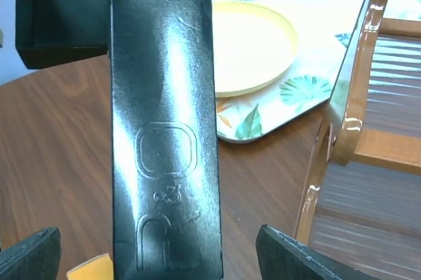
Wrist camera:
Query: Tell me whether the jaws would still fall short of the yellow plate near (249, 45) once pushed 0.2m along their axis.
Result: Yes
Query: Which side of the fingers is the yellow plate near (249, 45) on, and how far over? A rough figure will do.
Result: Right by 13cm
